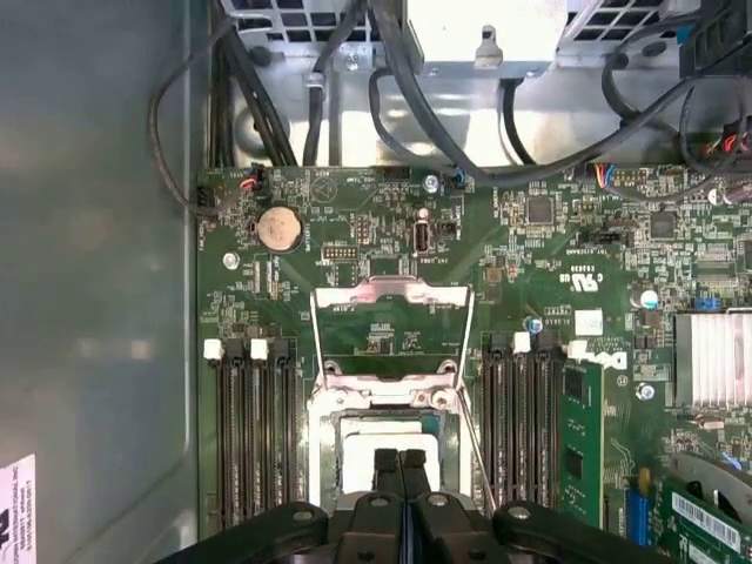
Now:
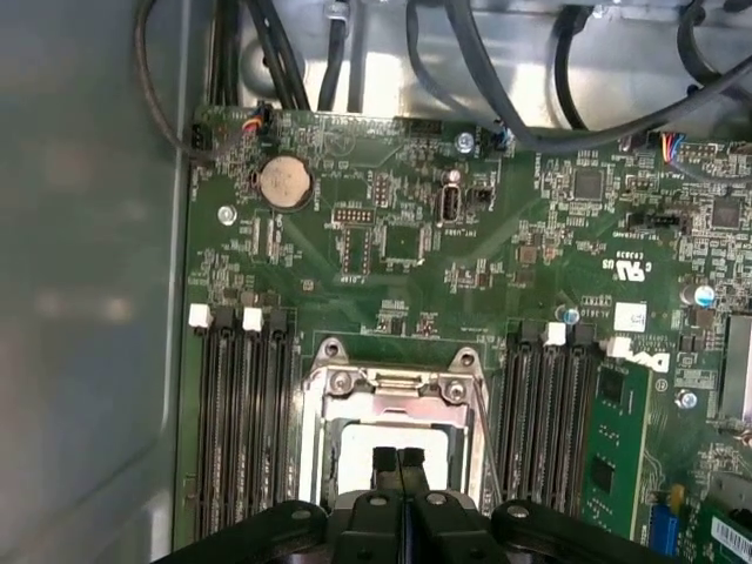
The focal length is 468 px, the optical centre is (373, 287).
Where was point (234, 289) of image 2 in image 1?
[241, 324]
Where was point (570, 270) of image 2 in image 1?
[532, 286]
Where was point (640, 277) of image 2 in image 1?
[594, 287]
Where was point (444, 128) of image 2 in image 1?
[412, 173]
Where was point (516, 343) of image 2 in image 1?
[489, 353]
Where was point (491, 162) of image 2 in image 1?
[455, 198]
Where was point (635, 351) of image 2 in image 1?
[596, 352]
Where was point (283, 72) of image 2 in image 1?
[271, 134]
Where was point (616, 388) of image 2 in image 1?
[577, 385]
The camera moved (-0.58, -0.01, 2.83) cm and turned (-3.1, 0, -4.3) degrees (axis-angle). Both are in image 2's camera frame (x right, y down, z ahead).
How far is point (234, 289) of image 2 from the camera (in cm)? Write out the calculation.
In image 1: (241, 324)
Lens distortion: small
Corrected for the turn = (241, 324) rotated by (3.1, 0, 4.3) degrees = (240, 289)
Parallax in x = 240 − 234 = 6 px, too small to triangulate
Depth by eye ≈ 19.1 cm
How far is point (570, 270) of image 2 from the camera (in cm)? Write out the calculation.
In image 1: (532, 286)
Lens distortion: small
Corrected for the turn = (532, 286) rotated by (3.1, 0, 4.3) degrees = (533, 273)
Parallax in x = 533 − 570 = -37 px
Pixels from centre = 533 − 373 = 160 px
Depth = (focal length × move right − pixels from centre × move ahead) ÷ parallax = (468 × (-0.58) − 160 × 2.83) ÷ (-37) = (-271.44 − 452.8) ÷ (-37) = -724.24 ÷ (-37) = 19.6 cm
